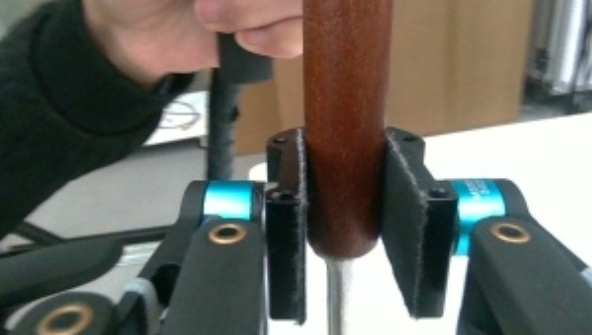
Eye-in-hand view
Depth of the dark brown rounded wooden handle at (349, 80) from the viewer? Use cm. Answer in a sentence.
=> It's about 8.9 cm away.
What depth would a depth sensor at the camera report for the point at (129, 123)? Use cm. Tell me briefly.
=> Maybe 25.6 cm.
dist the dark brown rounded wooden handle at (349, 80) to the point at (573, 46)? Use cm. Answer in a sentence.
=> My estimate is 230.4 cm.
